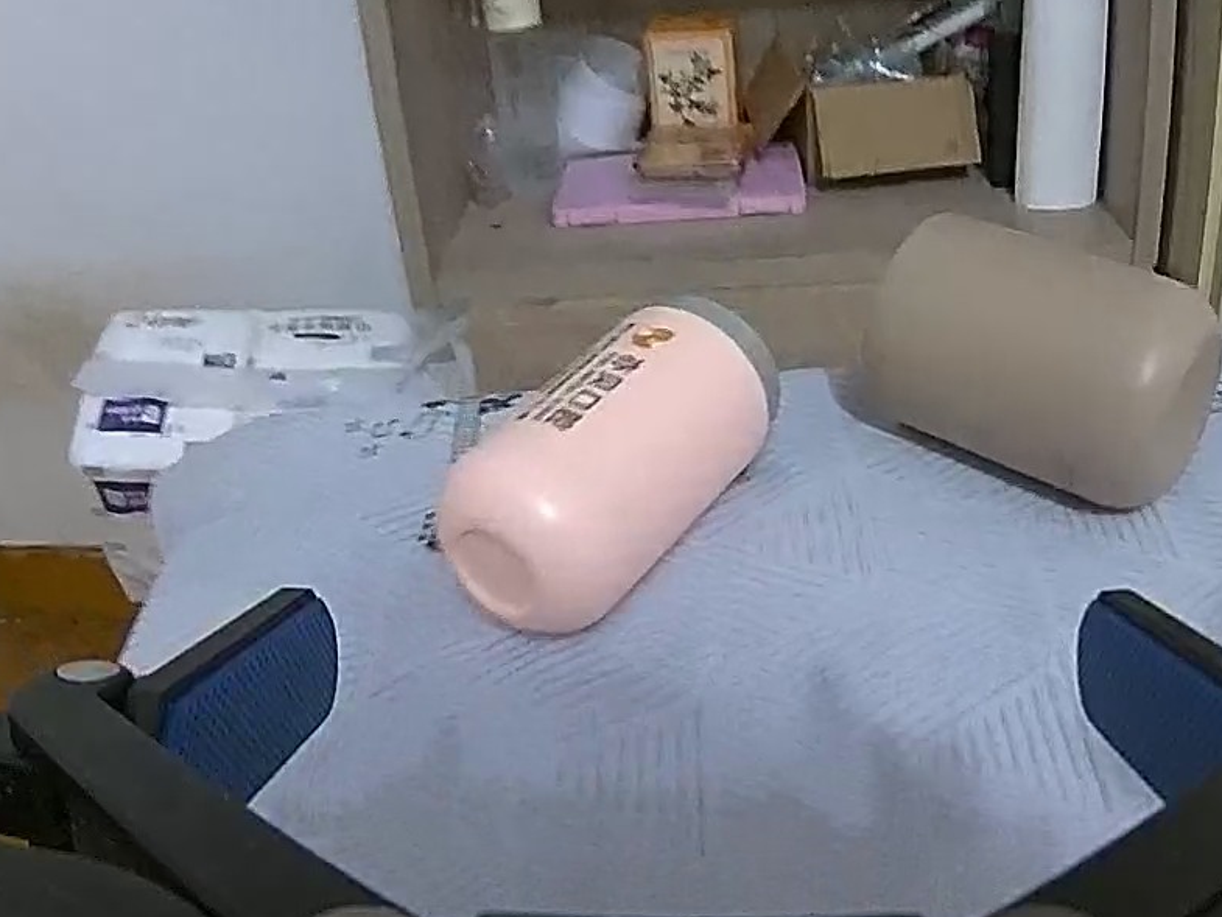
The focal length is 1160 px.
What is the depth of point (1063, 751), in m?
0.276
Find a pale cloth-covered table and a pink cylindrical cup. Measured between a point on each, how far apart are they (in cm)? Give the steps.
Pale cloth-covered table: pixel (838, 709), depth ≈ 29.8 cm
Pink cylindrical cup: pixel (604, 481), depth ≈ 31.6 cm
Gap across the image ≈ 8.7 cm
Depth gap = 31.6 - 29.8 = 1.8 cm
Distance = √(gap across the image² + depth gap²) = √(8.7² + 1.8²) = 8.9 cm
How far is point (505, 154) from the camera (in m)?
0.854
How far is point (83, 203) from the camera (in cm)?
109.9
